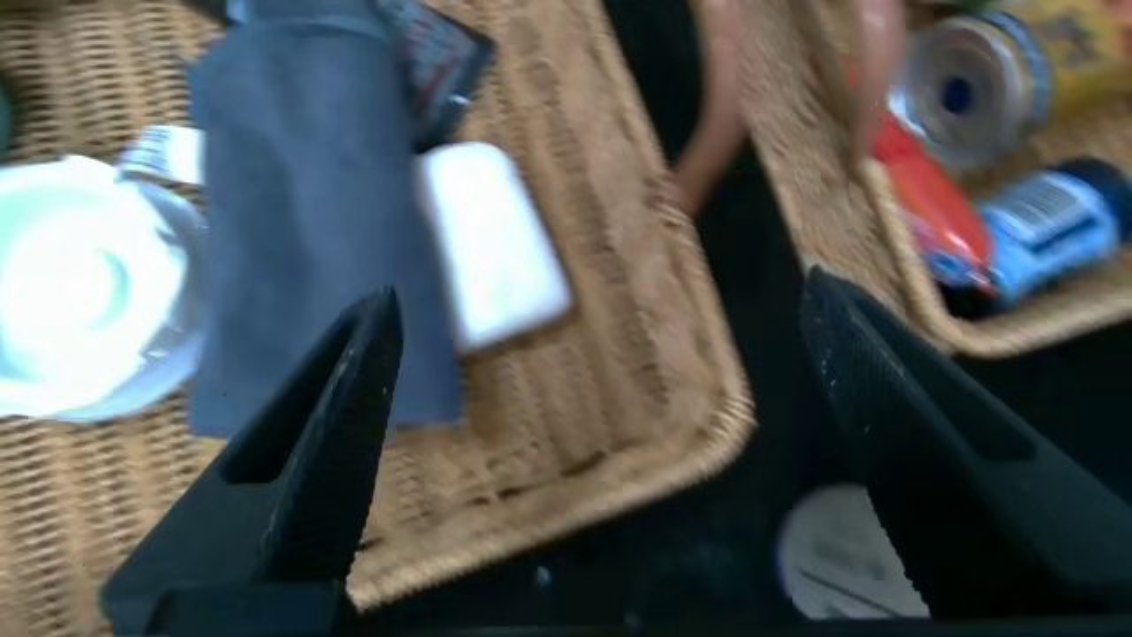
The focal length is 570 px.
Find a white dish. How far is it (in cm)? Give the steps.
Pixel: (80, 285)
Edge pixels: (103, 163), (103, 418)
Span in the image = 418 - 163 = 255 px
Physical span ≈ 9.8 cm
Distance = focal length × physical span / span in the image = 570 × 9.8 / 255 = 21.9 cm
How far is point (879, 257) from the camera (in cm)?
23.1
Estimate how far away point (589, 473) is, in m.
0.243
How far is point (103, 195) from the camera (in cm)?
21.2
